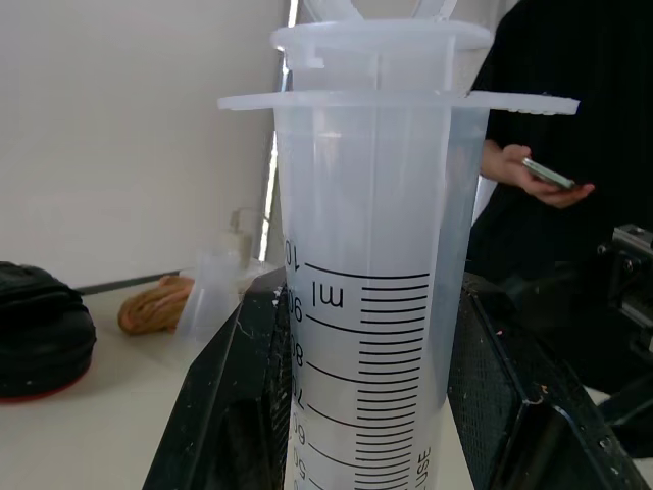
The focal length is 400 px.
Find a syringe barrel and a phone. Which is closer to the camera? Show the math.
Syringe barrel: pixel (372, 287), depth ≈ 6.8 cm
Phone: pixel (551, 174), depth ≈ 62.4 cm
Depths: 6.8 < 62.4
Closer to the camera: syringe barrel
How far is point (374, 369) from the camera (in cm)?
7.3
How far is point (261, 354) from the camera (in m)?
0.06
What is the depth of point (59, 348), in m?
0.34
